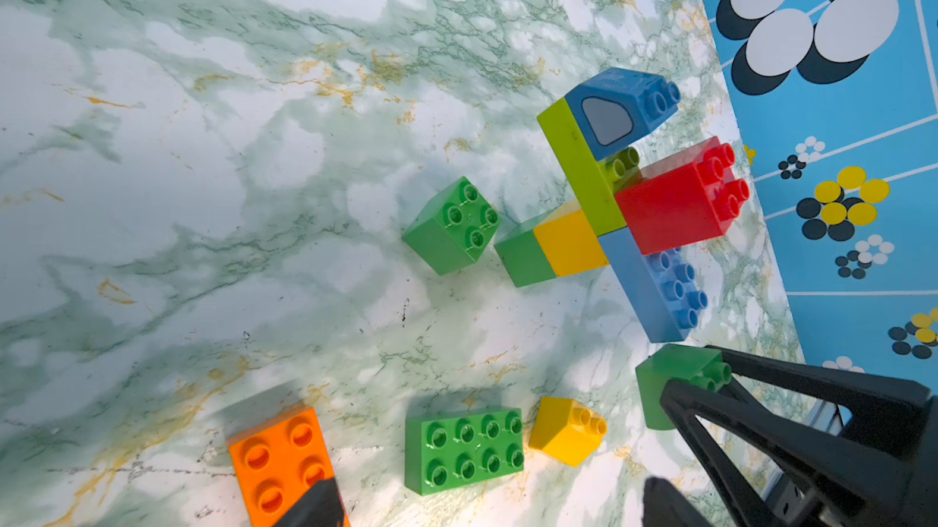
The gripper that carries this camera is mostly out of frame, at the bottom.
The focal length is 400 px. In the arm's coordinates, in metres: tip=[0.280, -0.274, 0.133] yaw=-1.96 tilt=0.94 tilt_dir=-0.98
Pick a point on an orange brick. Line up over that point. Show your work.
Orange brick: pixel (280, 458)
Going straight down, the gripper lands at: (330, 447)
Offset right in the image ≈ -0.025 m
Offset up in the image ≈ 0.001 m
Image right, in the arm's axes = (cos(yaw), sin(yaw)) = (cos(-1.96), sin(-1.96)) = (-0.379, -0.925)
Image up, in the arm's axes = (-sin(yaw), cos(yaw)) = (0.925, -0.379)
Move = offset right × image right + offset up × image up = -0.025 × (-0.379, -0.925) + 0.001 × (0.925, -0.379) = (0.010, 0.023) m
Goal = tip + move = (0.280, -0.274) + (0.010, 0.023) = (0.290, -0.251) m
Length of the move = √(0.010² + 0.023²) = 0.025 m
Already lined up (within 0.02 m)? 0.025 ≥ 0.02, so no
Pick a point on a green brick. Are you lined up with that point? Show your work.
Green brick: pixel (462, 448)
Going straight down, the gripper lands at: (330, 447)
Offset right in the image ≈ 0.061 m
Offset up in the image ≈ -0.003 m
Image right, in the arm's axes = (cos(yaw), sin(yaw)) = (cos(-1.96), sin(-1.96)) = (-0.379, -0.925)
Image up, in the arm's axes = (-sin(yaw), cos(yaw)) = (0.925, -0.379)
Move = offset right × image right + offset up × image up = 0.061 × (-0.379, -0.925) + (-0.003) × (0.925, -0.379) = (-0.026, -0.055) m
Goal = tip + move = (0.280, -0.274) + (-0.026, -0.055) = (0.254, -0.329) m
Length of the move = √((-0.026)² + (-0.055)²) = 0.061 m
Lined up (within 0.02 m)? 0.061 ≥ 0.02, so no
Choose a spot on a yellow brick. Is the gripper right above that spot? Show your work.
Yellow brick: pixel (569, 431)
Going straight down, the gripper lands at: (330, 447)
Offset right in the image ≈ 0.131 m
Offset up in the image ≈ 0.002 m
Image right, in the arm's axes = (cos(yaw), sin(yaw)) = (cos(-1.96), sin(-1.96)) = (-0.379, -0.925)
Image up, in the arm's axes = (-sin(yaw), cos(yaw)) = (0.925, -0.379)
Move = offset right × image right + offset up × image up = 0.131 × (-0.379, -0.925) + 0.002 × (0.925, -0.379) = (-0.048, -0.122) m
Goal = tip + move = (0.280, -0.274) + (-0.048, -0.122) = (0.232, -0.396) m
Length of the move = √((-0.048)² + (-0.122)²) = 0.131 m
Lined up (within 0.02 m)? 0.131 ≥ 0.02, so no
